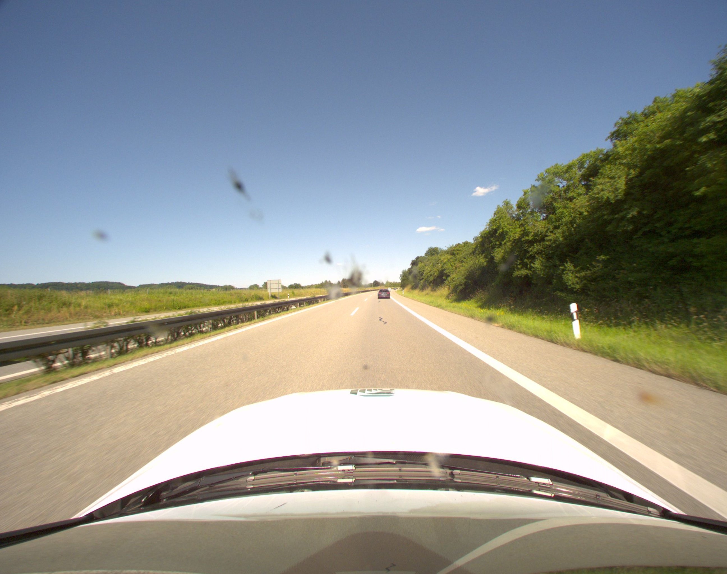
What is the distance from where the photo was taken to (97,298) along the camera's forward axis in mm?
26412

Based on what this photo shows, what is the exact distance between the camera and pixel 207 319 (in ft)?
31.5

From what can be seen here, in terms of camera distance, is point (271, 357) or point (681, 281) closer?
point (271, 357)

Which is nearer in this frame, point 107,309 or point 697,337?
point 697,337

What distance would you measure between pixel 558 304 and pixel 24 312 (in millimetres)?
32932

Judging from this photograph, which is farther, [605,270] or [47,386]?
[605,270]

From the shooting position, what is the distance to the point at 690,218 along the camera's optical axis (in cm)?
798

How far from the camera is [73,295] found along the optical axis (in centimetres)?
2478

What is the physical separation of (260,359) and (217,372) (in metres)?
1.03

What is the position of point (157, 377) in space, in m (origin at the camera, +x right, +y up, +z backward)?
(-3.70, -1.59, -4.76)

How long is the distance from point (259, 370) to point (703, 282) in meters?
12.3

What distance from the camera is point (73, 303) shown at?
2226cm

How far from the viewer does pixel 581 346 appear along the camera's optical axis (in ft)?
21.0

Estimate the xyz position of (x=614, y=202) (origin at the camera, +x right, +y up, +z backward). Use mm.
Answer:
(8925, 2965, -9861)

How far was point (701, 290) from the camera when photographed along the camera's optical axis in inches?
308

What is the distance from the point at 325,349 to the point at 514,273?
42.7 feet

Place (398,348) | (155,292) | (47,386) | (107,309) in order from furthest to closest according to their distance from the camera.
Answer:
(155,292), (107,309), (398,348), (47,386)

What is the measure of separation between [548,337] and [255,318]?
13.2m

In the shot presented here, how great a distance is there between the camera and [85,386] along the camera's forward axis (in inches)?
170

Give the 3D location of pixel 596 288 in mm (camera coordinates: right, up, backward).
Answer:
(9214, -121, -11006)

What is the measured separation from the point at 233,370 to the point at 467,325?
859 cm

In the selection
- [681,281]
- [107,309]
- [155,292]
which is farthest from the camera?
[155,292]

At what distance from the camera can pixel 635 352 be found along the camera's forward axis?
17.3ft
